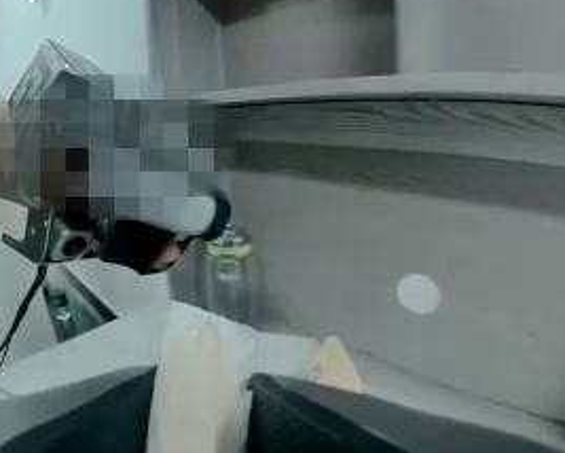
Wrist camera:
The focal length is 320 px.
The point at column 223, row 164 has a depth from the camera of 486 millimeters.
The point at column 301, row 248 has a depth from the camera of 459 millimeters.
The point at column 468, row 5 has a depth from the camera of 255 millimeters.
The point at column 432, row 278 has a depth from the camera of 364 millimeters.
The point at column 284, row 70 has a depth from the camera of 392 millimeters.
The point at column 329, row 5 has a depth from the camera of 331 millimeters.
